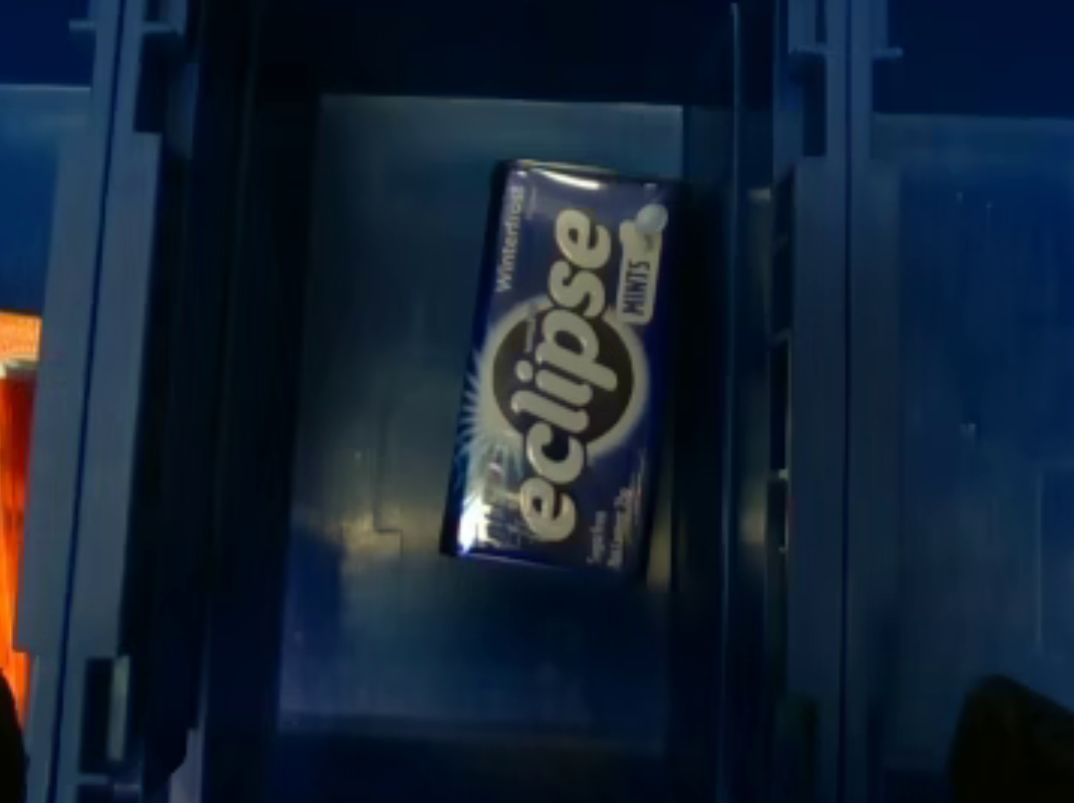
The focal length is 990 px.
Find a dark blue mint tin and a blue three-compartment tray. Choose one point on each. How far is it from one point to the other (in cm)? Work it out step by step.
Dark blue mint tin: at (555, 452), depth ~ 18.4 cm
Blue three-compartment tray: at (1036, 88), depth ~ 19.5 cm
Offset across the image ~ 12.0 cm
Depth offset = 19.5 - 18.4 = 1.1 cm
Total distance = sqrt(offset across the image**2 + depth offset**2) = sqrt(12.0**2 + 1.1**2) = 12.1 cm
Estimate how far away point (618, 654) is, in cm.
20.0
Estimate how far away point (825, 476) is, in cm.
12.6
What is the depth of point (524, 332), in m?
0.186
